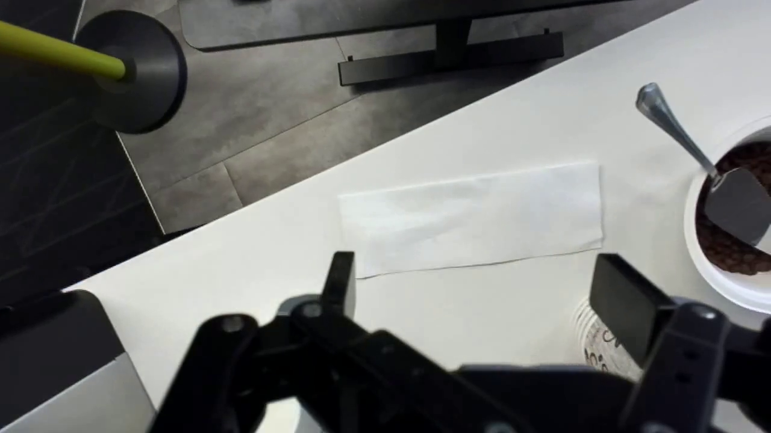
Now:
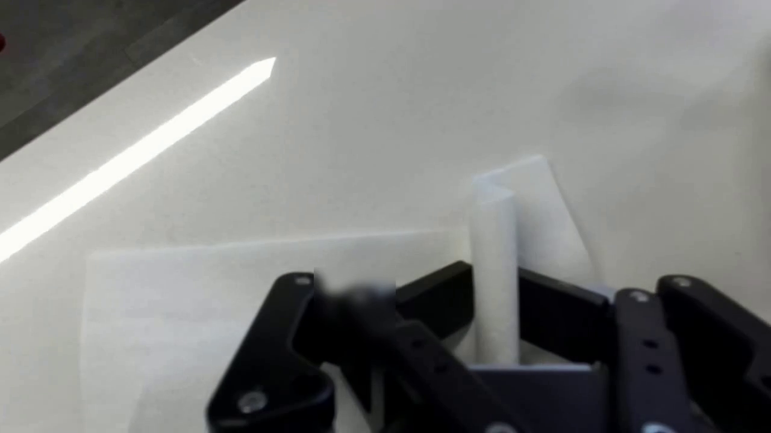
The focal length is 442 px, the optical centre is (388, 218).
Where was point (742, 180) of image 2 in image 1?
[663, 228]
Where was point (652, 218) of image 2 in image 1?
[618, 234]
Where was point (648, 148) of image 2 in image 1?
[628, 205]
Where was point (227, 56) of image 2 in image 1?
[462, 127]
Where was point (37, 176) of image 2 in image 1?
[381, 161]
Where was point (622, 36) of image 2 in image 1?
[635, 154]
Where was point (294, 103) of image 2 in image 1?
[485, 153]
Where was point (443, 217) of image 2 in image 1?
[532, 213]
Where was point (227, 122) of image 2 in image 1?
[456, 155]
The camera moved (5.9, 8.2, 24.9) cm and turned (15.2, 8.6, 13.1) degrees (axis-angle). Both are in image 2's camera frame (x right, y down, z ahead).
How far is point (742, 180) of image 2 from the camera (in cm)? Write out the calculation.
In image 1: (663, 228)
Lens distortion: small
With the camera's turn undone = (663, 228) rotated by (-15.2, -8.6, -13.1) degrees = (592, 289)
Disparity in x = 592 - 742 = -150 px
Pixels from centre = 592 - 388 = 204 px
Depth = (focal length * move right - pixels from centre * move ahead) / disparity = (442 * 5.9 - 204 * 24.9) / (-150) = (2607.8 - 5079.6) / (-150) = -2471.8 / (-150) = 16.5 cm
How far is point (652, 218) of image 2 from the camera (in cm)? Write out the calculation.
In image 1: (618, 234)
Lens distortion: small
With the camera's turn undone = (618, 234) rotated by (-15.2, -8.6, -13.1) degrees = (556, 305)
Disparity in x = 556 - 652 = -96 px
Pixels from centre = 556 - 388 = 168 px
Depth = (focal length * move right - pixels from centre * move ahead) / disparity = (442 * 5.9 - 168 * 24.9) / (-96) = (2607.8 - 4183.2) / (-96) = -1575.4 / (-96) = 16.4 cm
